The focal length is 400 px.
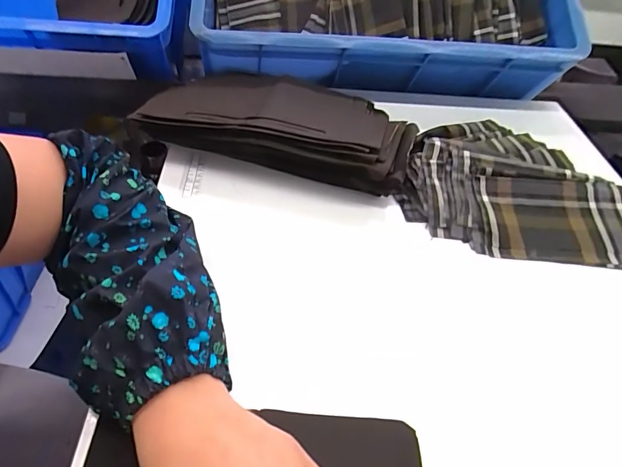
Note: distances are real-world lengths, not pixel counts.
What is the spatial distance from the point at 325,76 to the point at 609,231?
38.6 centimetres

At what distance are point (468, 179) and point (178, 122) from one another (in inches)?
12.35

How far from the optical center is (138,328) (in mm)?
220

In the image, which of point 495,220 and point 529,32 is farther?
point 529,32

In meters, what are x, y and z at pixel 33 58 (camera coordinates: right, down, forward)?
(-0.374, -0.235, 0.495)

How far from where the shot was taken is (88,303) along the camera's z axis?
9.78 inches

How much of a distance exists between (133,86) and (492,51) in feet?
1.621

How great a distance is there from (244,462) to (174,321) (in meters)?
0.086

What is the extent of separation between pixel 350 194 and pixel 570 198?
0.740 ft

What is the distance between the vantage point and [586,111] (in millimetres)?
1818

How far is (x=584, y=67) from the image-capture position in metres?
1.856

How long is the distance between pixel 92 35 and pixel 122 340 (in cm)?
43.9

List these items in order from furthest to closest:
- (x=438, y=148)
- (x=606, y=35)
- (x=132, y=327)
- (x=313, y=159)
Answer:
(x=606, y=35), (x=438, y=148), (x=313, y=159), (x=132, y=327)

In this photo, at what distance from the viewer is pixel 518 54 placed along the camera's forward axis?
0.570m

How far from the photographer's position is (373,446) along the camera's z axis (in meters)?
0.281

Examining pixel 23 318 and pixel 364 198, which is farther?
pixel 23 318

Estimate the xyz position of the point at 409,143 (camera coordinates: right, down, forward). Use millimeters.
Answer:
(104, -99, 457)

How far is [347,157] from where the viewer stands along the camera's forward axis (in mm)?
417

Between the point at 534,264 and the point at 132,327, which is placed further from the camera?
the point at 534,264

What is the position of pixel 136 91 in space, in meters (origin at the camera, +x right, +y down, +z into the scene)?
(-0.258, -0.208, 0.561)

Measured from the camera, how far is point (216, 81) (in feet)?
1.723

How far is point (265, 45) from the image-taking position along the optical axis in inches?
20.53

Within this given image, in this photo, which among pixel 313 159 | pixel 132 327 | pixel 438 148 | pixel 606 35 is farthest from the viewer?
pixel 606 35
